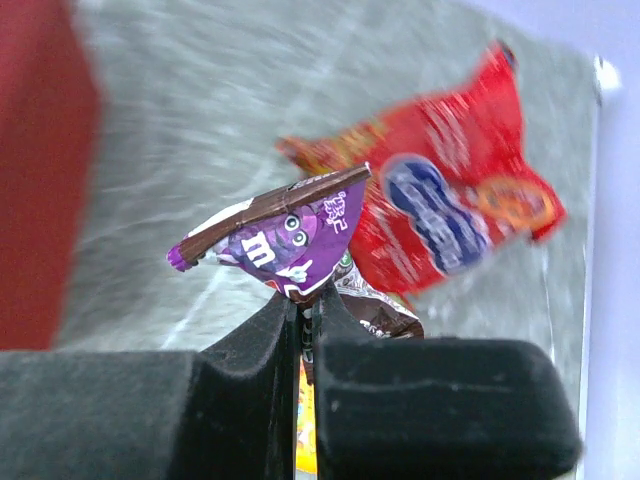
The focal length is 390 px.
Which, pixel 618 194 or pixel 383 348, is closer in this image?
pixel 383 348

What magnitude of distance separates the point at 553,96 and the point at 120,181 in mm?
524

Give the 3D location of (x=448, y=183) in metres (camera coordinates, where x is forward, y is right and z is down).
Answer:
(0.357, 0.110, -0.049)

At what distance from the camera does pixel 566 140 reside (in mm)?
501

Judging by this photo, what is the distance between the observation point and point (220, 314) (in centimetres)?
35.9

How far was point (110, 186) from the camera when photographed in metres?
0.354

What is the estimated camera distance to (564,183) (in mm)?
488

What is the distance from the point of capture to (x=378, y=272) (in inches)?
13.83

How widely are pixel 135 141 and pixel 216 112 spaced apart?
81mm

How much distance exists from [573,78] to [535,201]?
0.286m

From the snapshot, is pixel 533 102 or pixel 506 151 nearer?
pixel 506 151

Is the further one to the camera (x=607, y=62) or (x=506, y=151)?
(x=607, y=62)

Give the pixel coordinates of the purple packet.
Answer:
(289, 239)

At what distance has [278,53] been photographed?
0.418 meters

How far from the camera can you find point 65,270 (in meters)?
0.323

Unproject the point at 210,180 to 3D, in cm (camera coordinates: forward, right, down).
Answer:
(37.7, -11.2, -5.4)

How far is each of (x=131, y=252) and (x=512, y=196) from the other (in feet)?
1.143

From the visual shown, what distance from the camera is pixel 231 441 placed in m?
0.044
